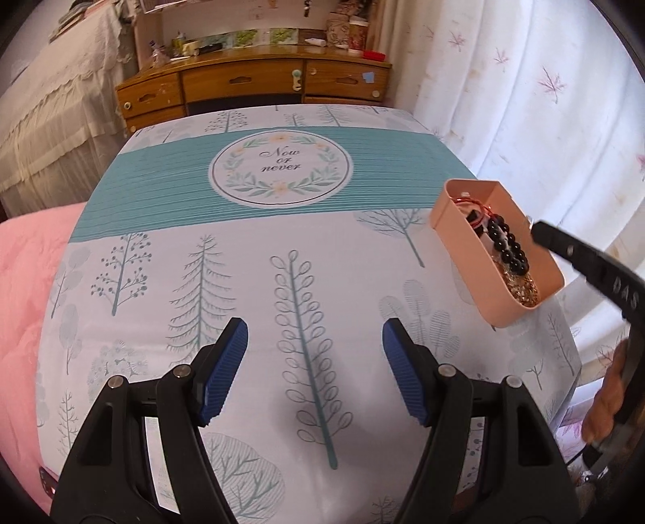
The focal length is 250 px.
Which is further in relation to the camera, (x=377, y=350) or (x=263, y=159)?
(x=263, y=159)

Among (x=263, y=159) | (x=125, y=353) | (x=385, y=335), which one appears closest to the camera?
(x=385, y=335)

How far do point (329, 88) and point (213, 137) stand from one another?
0.692 m

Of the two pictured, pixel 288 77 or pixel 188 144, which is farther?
pixel 288 77

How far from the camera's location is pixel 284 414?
15.1cm

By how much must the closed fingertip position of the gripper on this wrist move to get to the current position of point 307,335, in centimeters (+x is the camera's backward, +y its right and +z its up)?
(-5.9, -0.7, -3.0)

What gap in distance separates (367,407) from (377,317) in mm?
77

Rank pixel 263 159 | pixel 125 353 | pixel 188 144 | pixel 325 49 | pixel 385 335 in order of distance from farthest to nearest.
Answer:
pixel 325 49 → pixel 188 144 → pixel 263 159 → pixel 125 353 → pixel 385 335

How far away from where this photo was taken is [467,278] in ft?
0.736

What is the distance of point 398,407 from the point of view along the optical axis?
0.156m

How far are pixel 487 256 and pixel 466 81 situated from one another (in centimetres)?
53.5

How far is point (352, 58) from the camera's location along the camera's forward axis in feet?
2.412

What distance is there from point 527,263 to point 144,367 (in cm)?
41.5

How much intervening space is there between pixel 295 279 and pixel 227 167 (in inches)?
8.06

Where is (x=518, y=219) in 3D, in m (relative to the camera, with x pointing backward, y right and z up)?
(-0.250, 0.274, 0.046)

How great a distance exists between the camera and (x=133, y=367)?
0.153 m

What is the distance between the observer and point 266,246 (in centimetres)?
24.0

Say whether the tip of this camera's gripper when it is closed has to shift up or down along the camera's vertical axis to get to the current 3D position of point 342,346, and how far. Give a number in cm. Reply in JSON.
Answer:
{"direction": "down", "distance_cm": 3.9}

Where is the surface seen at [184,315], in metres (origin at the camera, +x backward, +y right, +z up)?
(-0.190, -0.115, -0.054)

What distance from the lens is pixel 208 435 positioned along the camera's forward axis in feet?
0.436

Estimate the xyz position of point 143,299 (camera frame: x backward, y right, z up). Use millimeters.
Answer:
(-193, -166, -44)

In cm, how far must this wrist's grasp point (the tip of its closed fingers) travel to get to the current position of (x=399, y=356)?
5.2

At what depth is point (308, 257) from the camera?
0.236 metres

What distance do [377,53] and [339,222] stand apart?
93.5 centimetres

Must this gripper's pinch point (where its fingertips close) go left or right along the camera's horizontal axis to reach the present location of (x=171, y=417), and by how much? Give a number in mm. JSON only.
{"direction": "left", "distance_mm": 40}

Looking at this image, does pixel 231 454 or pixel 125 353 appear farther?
pixel 125 353

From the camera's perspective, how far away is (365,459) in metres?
0.131
